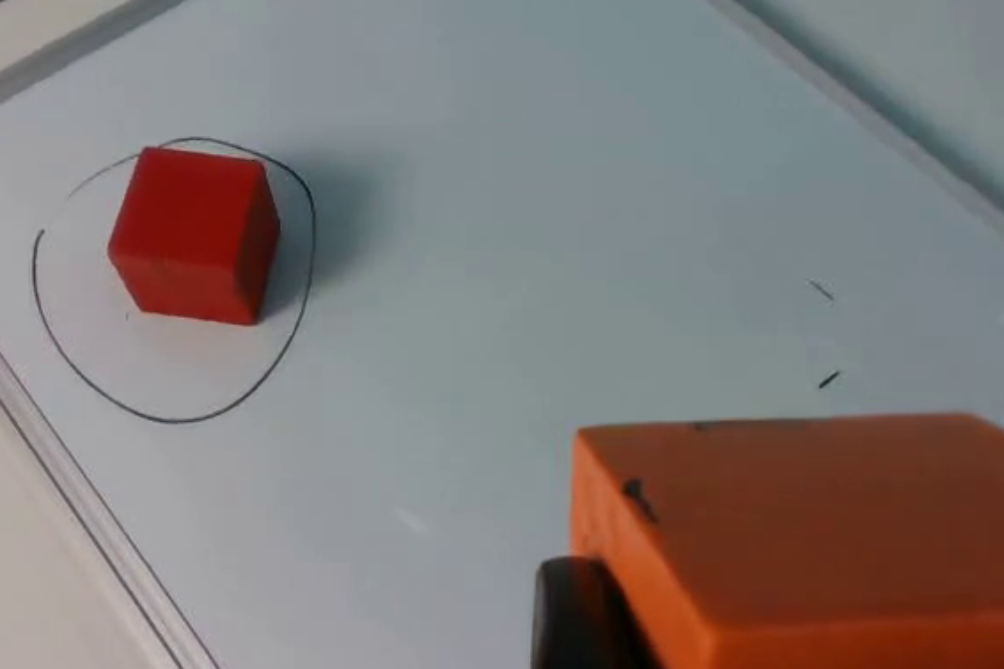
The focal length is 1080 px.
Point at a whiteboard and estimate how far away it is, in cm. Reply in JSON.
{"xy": [596, 213], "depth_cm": 48.0}
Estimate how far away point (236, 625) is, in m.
0.399
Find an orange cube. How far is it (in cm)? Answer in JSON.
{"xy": [809, 568], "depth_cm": 10.0}
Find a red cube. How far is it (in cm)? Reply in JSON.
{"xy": [194, 240], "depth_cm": 41.2}
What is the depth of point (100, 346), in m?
0.452
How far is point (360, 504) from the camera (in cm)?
41.8
